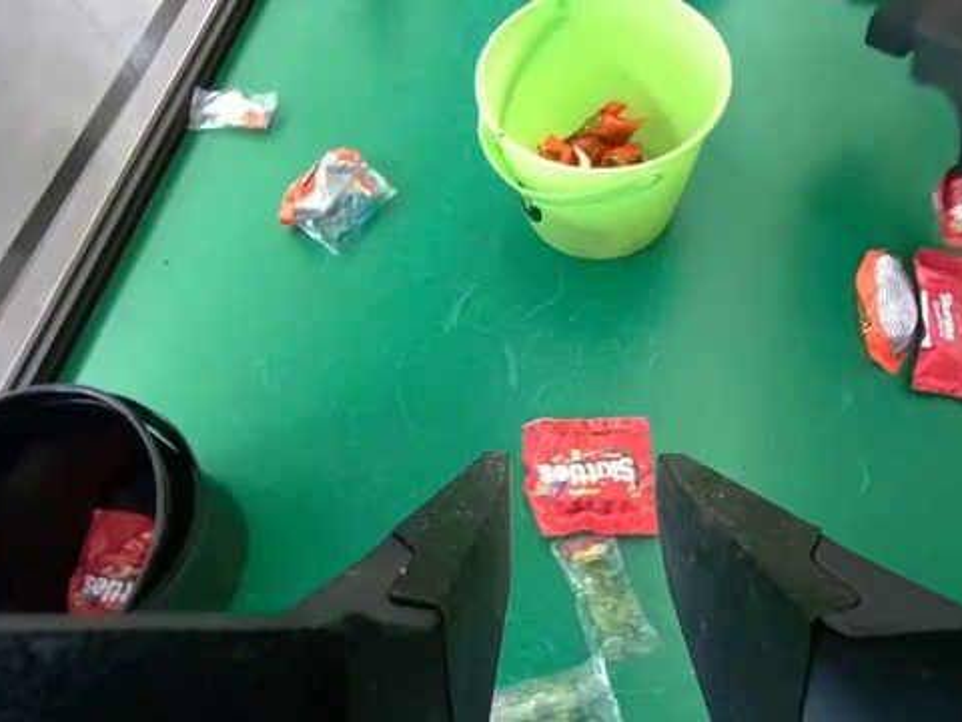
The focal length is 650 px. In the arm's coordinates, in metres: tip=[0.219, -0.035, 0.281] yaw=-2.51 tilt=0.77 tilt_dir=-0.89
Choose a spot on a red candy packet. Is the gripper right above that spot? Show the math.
Red candy packet: pixel (590, 462)
Going straight down, the gripper lands at: (572, 607)
Gap right in the picture ≈ 0.013 m
Gap up in the picture ≈ 0.082 m
Picture right, in the arm's axes = (cos(yaw), sin(yaw)) = (cos(-2.51), sin(-2.51)) = (-0.807, -0.590)
Picture up, in the arm's axes = (-sin(yaw), cos(yaw)) = (0.590, -0.807)
Move = gap right * picture right + gap up * picture up = 0.013 * (-0.807, -0.590) + 0.082 * (0.590, -0.807) = (0.038, -0.074) m
Target = tip + move = (0.219, -0.035) + (0.038, -0.074) = (0.257, -0.109) m
Length of the move = sqrt(0.038^2 + (-0.074)^2) = 0.083 m
Lined up (within 0.02 m)? 0.083 >= 0.02, so no
